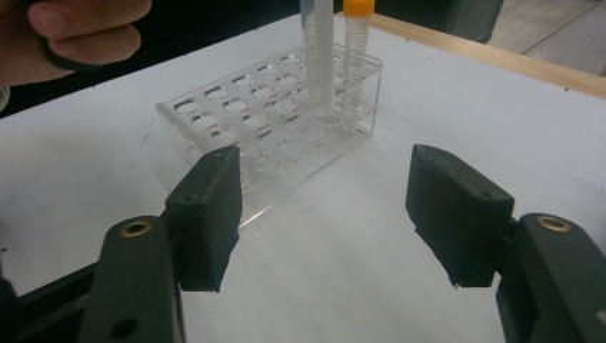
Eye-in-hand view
> Say which is more distant from the camera: pixel column 297, row 267 or pixel column 499, row 222.
Pixel column 297, row 267
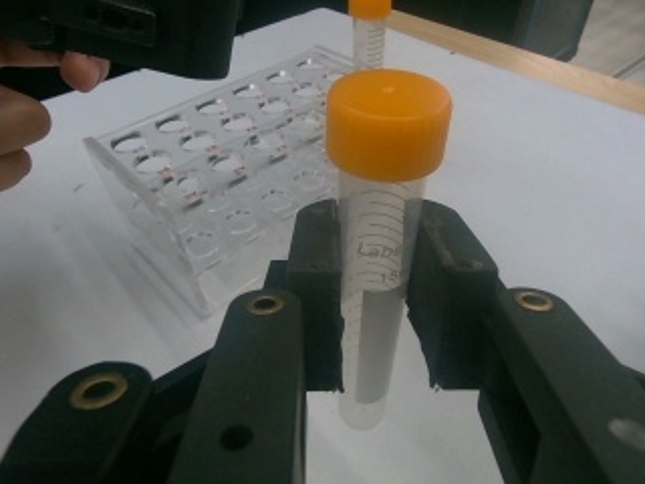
> Say which is more distant from the camera: pixel column 527, row 53 or pixel column 103, row 91.
Pixel column 527, row 53
